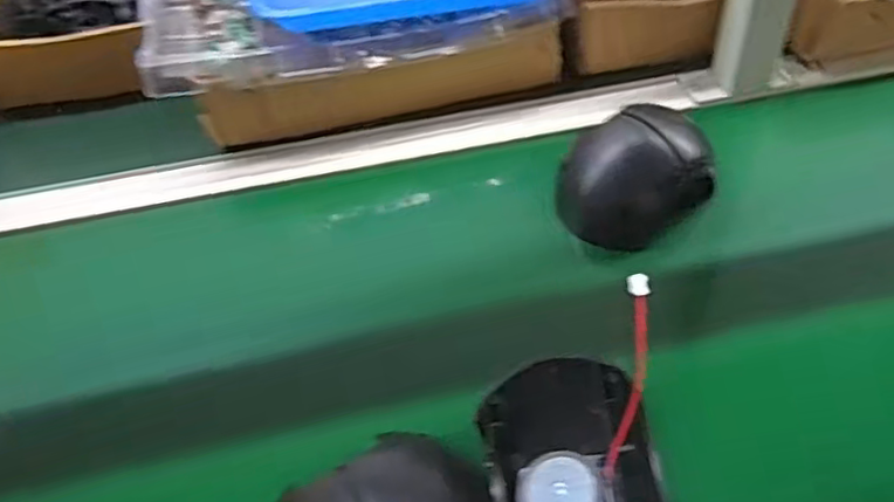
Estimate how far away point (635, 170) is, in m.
0.510
